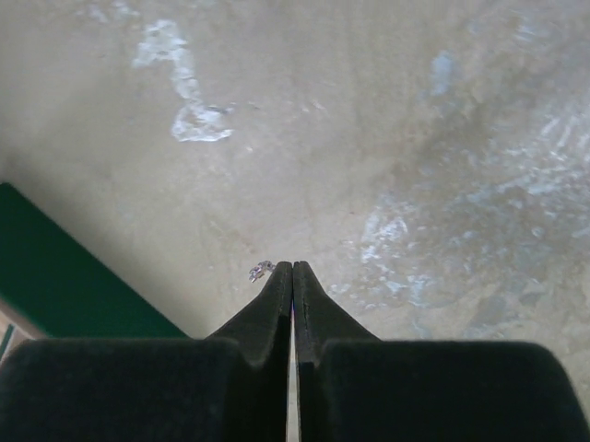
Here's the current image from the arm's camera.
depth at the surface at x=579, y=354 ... 184mm
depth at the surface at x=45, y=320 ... 225mm
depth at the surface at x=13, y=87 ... 225mm
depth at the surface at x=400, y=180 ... 176mm
